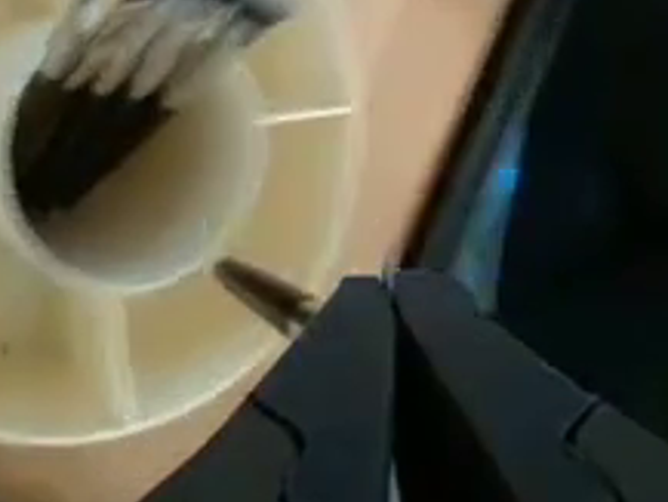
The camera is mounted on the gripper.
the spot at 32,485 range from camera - 328 mm
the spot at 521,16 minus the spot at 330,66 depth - 155 mm
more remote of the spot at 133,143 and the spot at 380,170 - the spot at 380,170
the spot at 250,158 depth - 220 mm
